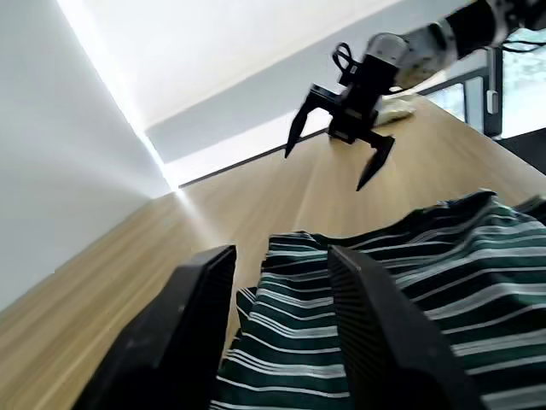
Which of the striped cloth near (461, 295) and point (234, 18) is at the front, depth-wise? The closer one is the striped cloth near (461, 295).
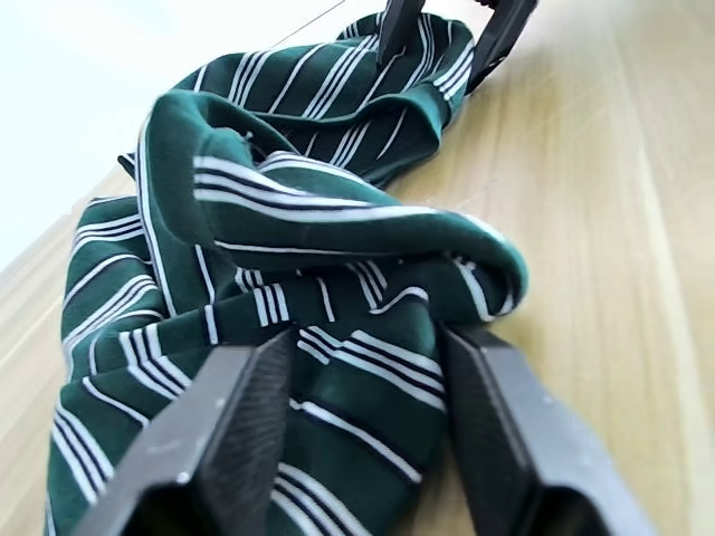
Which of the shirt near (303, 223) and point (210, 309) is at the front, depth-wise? The closer one is the shirt near (303, 223).
